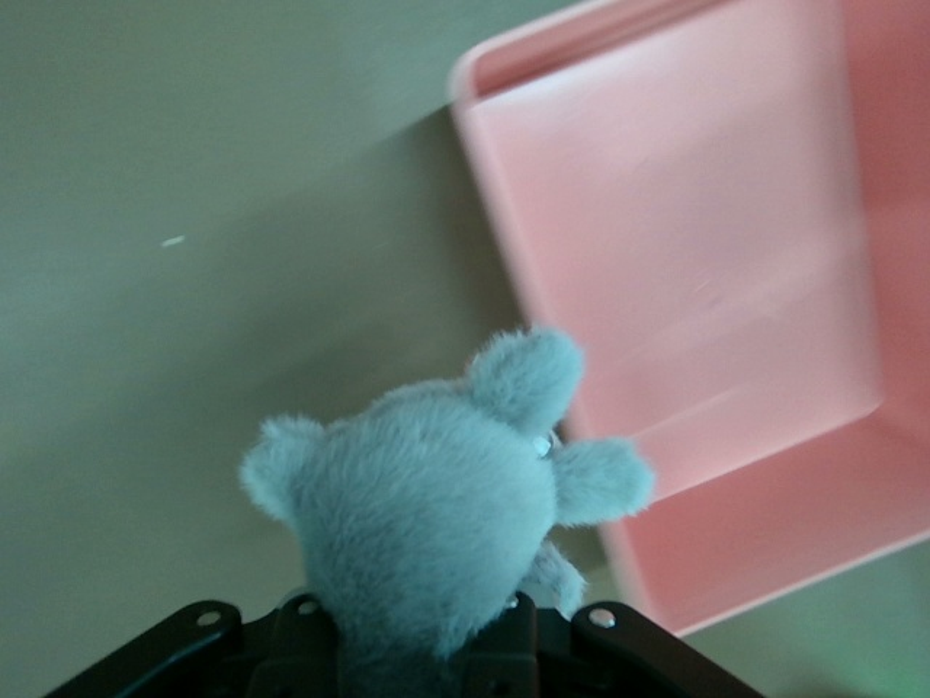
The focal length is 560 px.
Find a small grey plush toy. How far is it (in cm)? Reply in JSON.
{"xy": [422, 502], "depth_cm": 10.9}
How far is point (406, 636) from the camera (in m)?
0.100
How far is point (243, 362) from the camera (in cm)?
33.4
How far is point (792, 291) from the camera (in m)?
0.365
